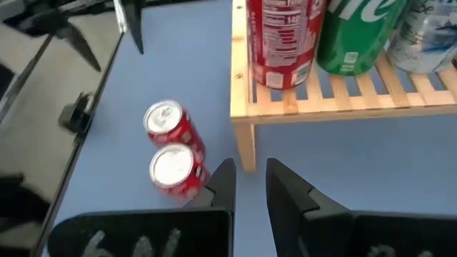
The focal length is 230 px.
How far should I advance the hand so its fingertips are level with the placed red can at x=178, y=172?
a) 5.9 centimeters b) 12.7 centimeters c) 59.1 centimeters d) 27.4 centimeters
b
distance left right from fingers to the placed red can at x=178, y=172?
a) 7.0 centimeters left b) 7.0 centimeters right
a
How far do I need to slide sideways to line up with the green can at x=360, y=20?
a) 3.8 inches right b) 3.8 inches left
a
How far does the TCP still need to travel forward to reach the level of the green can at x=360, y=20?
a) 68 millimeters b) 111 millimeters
b
